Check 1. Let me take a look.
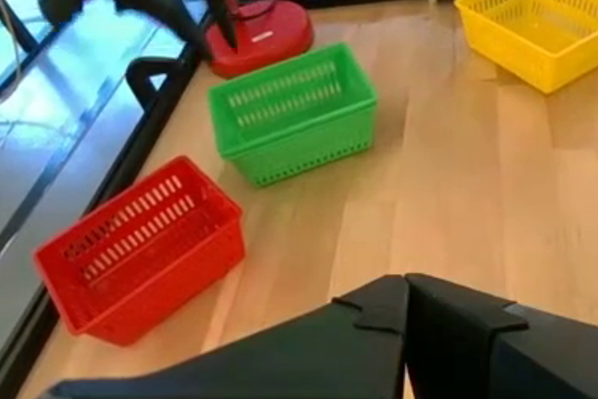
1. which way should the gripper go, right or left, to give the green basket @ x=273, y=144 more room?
right
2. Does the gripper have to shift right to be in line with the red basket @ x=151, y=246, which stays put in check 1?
no
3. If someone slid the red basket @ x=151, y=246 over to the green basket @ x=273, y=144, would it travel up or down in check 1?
up
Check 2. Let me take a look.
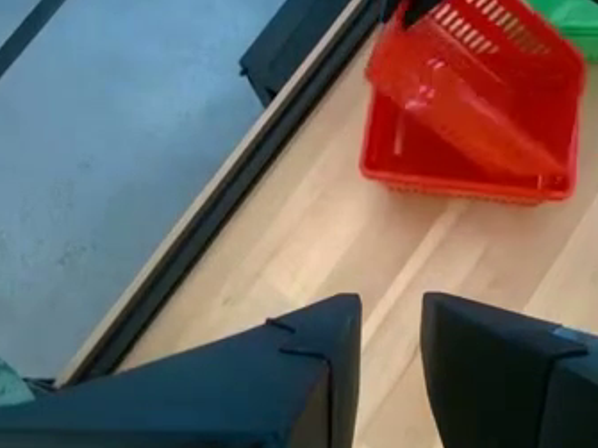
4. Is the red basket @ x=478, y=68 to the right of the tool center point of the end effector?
yes
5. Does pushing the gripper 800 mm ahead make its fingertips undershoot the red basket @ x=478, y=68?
no
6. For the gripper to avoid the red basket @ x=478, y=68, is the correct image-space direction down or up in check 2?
down
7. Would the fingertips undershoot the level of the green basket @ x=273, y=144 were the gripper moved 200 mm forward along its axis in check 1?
yes
